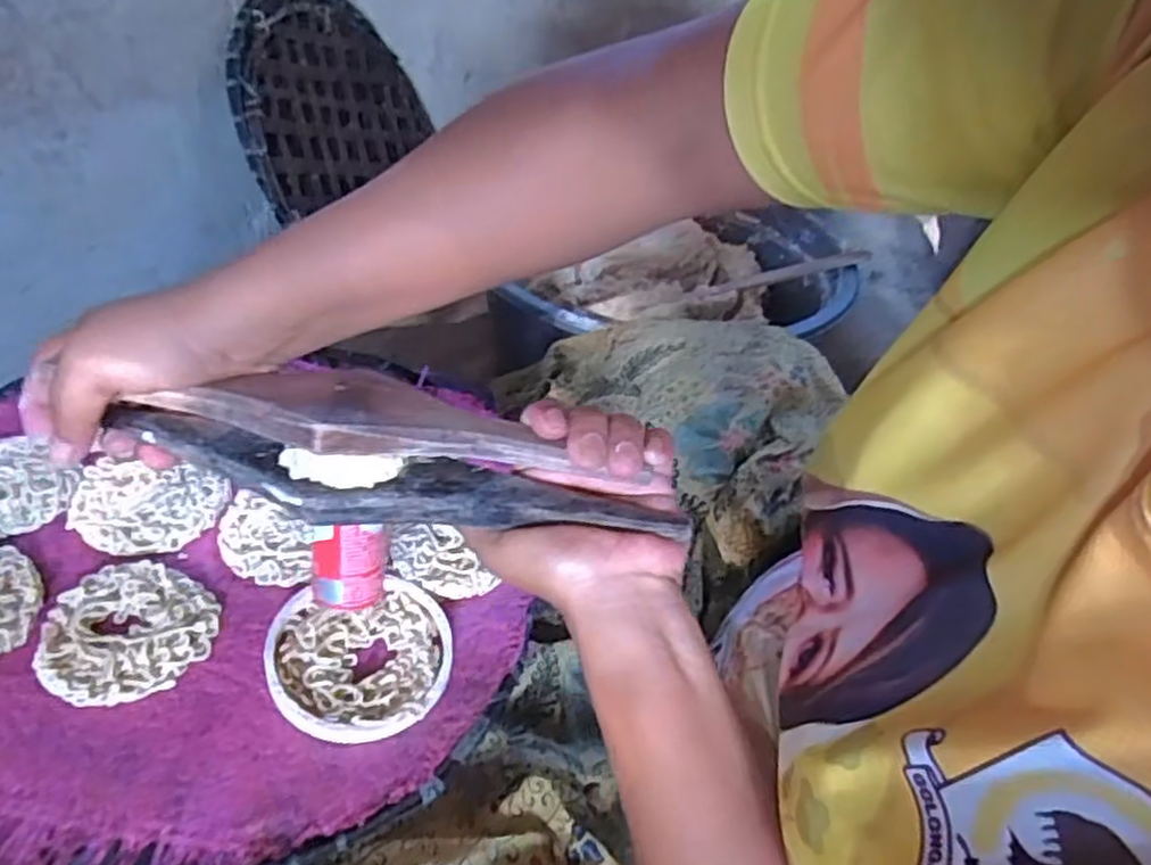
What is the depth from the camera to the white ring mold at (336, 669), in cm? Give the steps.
Opposite edges: (263, 660), (452, 660)
Physical span across the view ≈ 9.2 cm
Apparent span = 452 - 263 = 189 px
Focal length ≈ 810 px
Distance from the camera = focal length · physical span / apparent span = 810 · 9.2 / 189 = 39.4 cm
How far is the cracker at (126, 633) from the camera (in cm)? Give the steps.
Opposite edges: (40, 633), (218, 633)
Physical span across the view ≈ 8.5 cm
Apparent span = 218 - 40 = 178 px
Distance from the camera = focal length · physical span / apparent span = 810 · 8.5 / 178 = 38.7 cm
